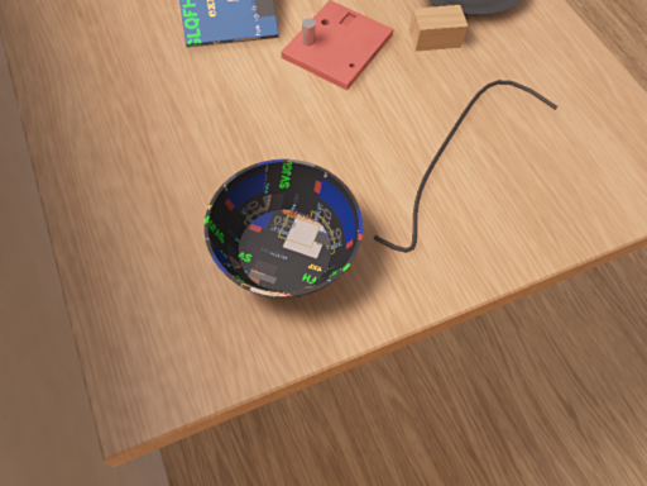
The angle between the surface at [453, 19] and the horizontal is 0°.
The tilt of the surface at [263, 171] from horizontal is 71°.
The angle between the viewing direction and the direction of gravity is 29°.
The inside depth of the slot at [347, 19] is 4 mm.
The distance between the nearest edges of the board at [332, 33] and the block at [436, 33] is 19 mm.
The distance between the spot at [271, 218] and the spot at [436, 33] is 264 mm.
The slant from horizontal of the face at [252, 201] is 62°.
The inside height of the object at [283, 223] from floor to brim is 42 mm.
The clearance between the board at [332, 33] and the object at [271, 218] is 133 mm.
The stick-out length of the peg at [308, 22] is 23 mm.
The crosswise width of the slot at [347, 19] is 10 mm.
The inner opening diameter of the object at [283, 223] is 116 mm.
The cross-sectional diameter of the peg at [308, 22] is 13 mm.
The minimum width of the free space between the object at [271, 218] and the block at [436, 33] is 209 mm.
